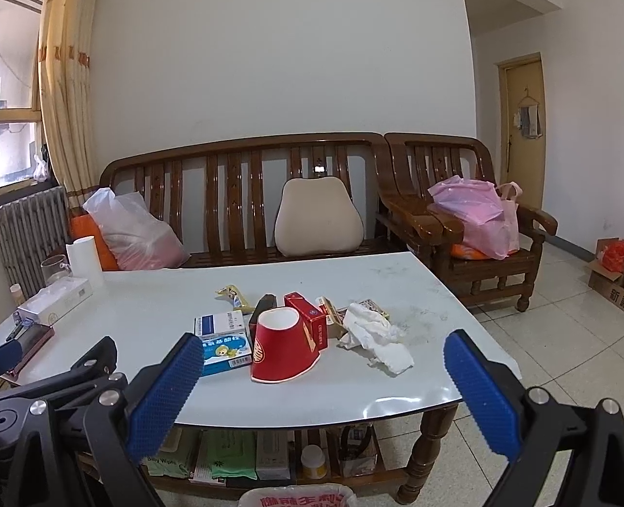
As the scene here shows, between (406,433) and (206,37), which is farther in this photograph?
(206,37)

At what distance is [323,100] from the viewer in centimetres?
150.5

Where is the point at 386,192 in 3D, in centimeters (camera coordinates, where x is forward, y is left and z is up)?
(146.2, -37.7, 31.2)

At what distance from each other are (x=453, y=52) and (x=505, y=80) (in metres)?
1.883

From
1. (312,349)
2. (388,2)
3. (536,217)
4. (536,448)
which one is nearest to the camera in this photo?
(536,448)

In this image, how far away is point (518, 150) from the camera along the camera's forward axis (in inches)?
102.47

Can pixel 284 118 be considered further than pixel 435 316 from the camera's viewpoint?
Yes

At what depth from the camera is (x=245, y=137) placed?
1.541 m

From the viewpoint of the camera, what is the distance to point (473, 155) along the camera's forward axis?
1.591m

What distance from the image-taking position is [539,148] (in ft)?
7.332

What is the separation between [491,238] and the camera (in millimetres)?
1063

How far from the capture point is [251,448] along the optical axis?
0.532 meters

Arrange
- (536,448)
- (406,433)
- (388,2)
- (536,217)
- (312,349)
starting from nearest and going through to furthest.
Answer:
(536,448) < (312,349) < (406,433) < (536,217) < (388,2)

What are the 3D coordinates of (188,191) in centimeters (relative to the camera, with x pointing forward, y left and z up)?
(155.9, 69.7, 34.9)

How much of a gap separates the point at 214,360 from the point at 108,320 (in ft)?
1.013

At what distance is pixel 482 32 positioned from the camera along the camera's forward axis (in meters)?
2.520

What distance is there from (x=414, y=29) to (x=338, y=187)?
115.3cm

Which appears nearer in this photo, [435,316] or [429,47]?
[435,316]

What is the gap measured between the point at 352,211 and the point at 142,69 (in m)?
1.531

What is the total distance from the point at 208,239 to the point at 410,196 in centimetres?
107.8

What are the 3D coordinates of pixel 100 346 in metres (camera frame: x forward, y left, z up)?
(0.137, 0.126, -0.055)

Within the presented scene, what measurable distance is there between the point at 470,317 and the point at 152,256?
116.5 cm

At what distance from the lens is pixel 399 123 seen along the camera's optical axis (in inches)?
61.97
